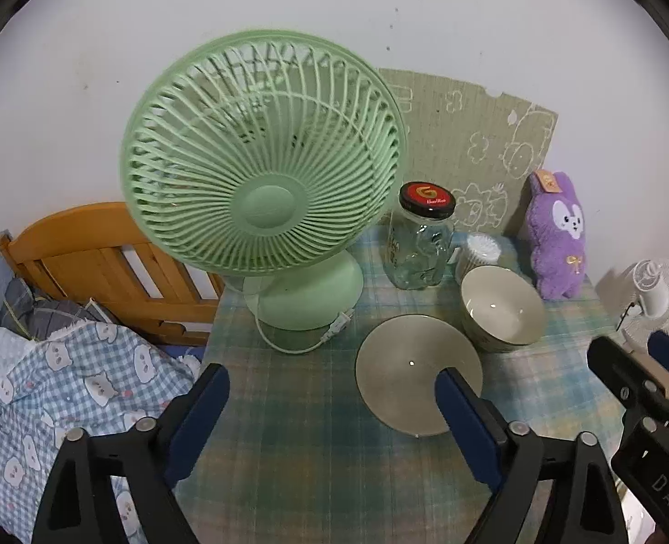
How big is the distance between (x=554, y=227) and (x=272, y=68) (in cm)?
44.5

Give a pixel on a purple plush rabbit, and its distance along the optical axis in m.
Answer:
(555,235), 0.344 m

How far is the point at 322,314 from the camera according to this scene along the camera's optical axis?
34.8cm

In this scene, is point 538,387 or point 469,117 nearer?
point 538,387

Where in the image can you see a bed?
(76, 358)

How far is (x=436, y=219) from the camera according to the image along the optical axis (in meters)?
0.305

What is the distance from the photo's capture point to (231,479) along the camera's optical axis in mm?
213

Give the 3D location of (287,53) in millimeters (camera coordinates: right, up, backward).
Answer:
(-25, 120, -118)

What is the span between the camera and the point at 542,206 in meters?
0.354

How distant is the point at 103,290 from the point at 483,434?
830 mm

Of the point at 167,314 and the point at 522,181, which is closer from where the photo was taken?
the point at 522,181

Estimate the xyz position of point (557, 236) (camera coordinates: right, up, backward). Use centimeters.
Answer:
(35.6, 6.3, -34.2)

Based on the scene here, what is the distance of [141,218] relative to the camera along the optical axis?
0.571 ft

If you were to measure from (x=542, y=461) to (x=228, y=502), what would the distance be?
0.924 ft

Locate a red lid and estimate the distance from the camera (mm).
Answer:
[427,197], 314 mm

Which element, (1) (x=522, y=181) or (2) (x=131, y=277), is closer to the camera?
(1) (x=522, y=181)

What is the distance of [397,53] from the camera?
0.914 ft

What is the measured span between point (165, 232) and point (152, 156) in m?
0.065

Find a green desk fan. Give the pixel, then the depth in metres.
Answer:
(263, 162), 0.150 metres

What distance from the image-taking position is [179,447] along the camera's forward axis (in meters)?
0.061

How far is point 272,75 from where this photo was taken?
121 millimetres
